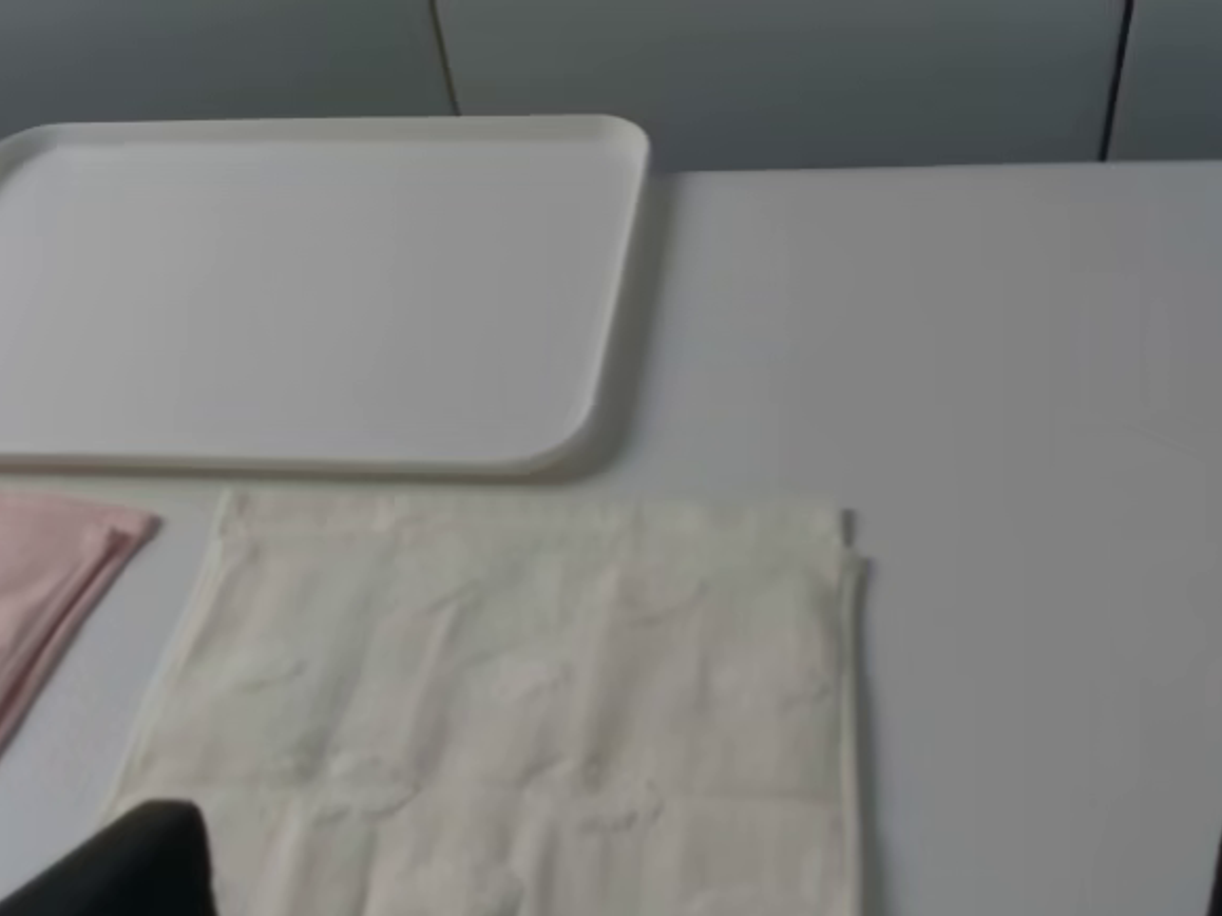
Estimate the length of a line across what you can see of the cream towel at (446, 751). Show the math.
True size: about 24.6 cm
Endpoints: (129, 751), (853, 751)
Apparent size = 853 - 129 = 724 px
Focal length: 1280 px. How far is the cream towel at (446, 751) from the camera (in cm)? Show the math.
Depth = focal length * true size / apparent size = 1280 * 24.6 / 724 = 43.5 cm
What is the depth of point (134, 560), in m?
0.508
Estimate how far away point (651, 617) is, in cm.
46.7
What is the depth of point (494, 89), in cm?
70.9
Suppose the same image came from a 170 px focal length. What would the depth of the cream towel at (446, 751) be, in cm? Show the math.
Depth = focal length * true size / apparent size = 170 * 24.6 / 724 = 5.8 cm
